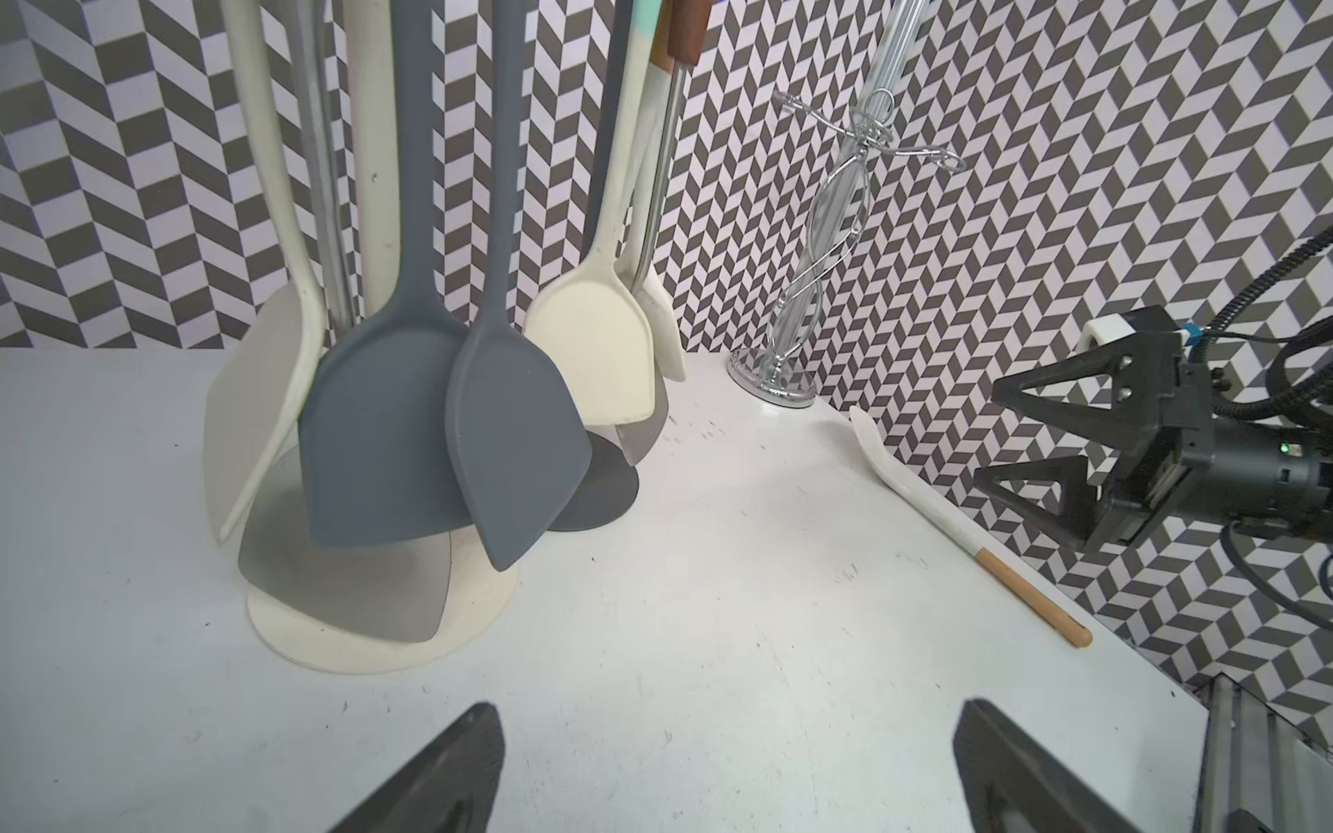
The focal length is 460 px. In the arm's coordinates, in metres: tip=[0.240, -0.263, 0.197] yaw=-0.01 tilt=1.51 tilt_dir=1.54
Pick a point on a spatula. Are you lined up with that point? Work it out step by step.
Spatula: at (377, 470)
Spot straight below the gripper: below the image
Offset right in the image ≈ -0.130 m
Offset up in the image ≈ 0.112 m
Image right, in the arm's axes = (cos(yaw), sin(yaw)) = (cos(-0.01), sin(-0.01)) = (1.000, -0.010)
Image up, in the arm's axes = (-sin(yaw), cos(yaw)) = (0.010, 1.000)
Move = offset right × image right + offset up × image up = -0.130 × (1.000, -0.010) + 0.112 × (0.010, 1.000) = (-0.129, 0.113) m
Target = tip + move = (0.240, -0.263) + (-0.129, 0.113) = (0.111, -0.150) m
Length of the move = √((-0.129)² + 0.113²) = 0.171 m
Lined up (within 0.02 m)? 0.171 ≥ 0.02, so no
